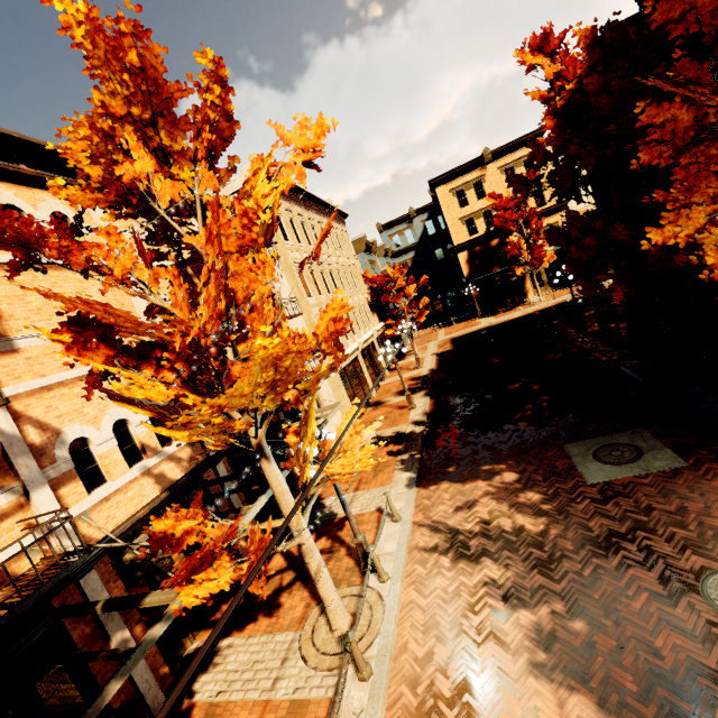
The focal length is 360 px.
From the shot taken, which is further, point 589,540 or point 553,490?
point 553,490

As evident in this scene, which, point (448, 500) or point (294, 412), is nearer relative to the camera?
point (448, 500)

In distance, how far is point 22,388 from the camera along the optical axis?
6641mm

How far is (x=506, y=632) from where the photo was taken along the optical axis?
6.02 metres

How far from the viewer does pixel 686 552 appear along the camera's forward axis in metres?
6.16

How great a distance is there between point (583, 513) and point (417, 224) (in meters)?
46.5

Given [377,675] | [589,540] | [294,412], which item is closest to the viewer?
[377,675]

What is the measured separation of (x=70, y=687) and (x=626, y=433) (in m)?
13.4

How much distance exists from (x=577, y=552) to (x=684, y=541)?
5.70 feet

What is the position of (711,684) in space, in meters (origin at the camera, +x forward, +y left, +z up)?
(4.46, -4.39, -4.05)

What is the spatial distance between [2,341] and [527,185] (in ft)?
50.1

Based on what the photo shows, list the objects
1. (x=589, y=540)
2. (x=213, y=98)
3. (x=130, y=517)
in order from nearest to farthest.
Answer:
1. (x=213, y=98)
2. (x=589, y=540)
3. (x=130, y=517)

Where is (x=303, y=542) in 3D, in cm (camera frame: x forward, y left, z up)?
(670, 104, -342)

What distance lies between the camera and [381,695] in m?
5.66

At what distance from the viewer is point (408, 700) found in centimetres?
558

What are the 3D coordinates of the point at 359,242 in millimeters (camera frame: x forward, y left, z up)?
(31375, -49, 10148)

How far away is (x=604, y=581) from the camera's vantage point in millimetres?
6211

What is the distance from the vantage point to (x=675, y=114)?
17.6ft

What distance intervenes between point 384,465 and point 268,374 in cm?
963

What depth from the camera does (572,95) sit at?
9703 millimetres

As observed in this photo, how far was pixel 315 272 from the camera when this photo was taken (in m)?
20.6

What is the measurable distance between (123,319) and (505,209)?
3337 cm
